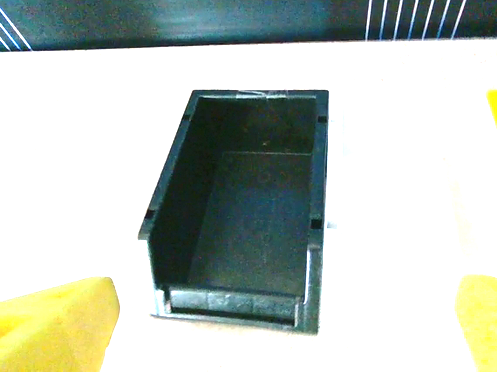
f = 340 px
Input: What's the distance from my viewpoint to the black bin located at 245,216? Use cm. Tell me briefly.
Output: Its depth is about 30.8 cm.
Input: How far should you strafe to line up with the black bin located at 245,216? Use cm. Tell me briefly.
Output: My estimate is 3.4 cm to the left.
